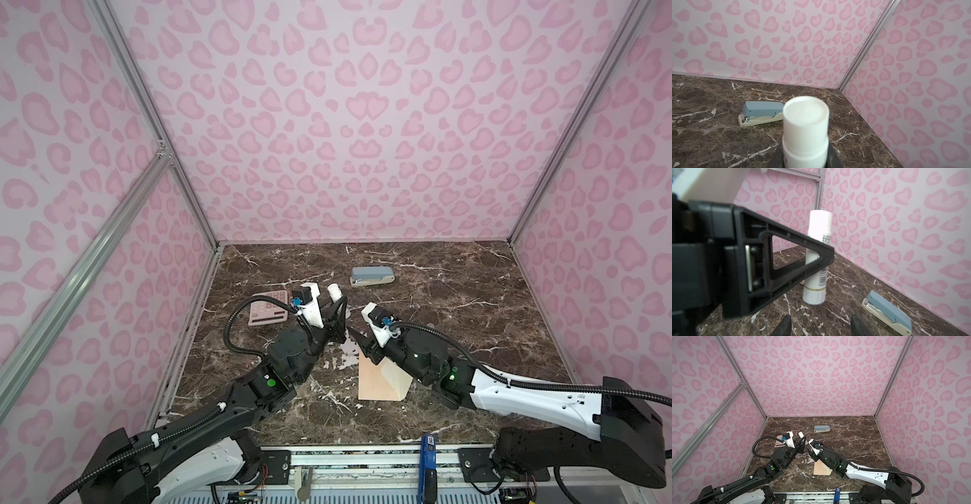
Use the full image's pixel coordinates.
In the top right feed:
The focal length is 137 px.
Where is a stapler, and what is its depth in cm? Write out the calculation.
Position in the image: (762, 113)
Edges: (759, 101), (762, 124)
Apparent size = sqrt((762 - 759)**2 + (124 - 101)**2) = 23 px
Actual size ~ 7.2 cm
Distance = focal length * actual size / apparent size = 137 * 7.2 / 23 = 42.9 cm
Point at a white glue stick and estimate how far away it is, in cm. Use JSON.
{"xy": [805, 135], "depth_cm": 6.2}
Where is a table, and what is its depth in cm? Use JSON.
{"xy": [676, 128], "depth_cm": 33.1}
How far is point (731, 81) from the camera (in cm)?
53.8
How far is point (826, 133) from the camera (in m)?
0.069
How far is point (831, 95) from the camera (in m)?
0.781
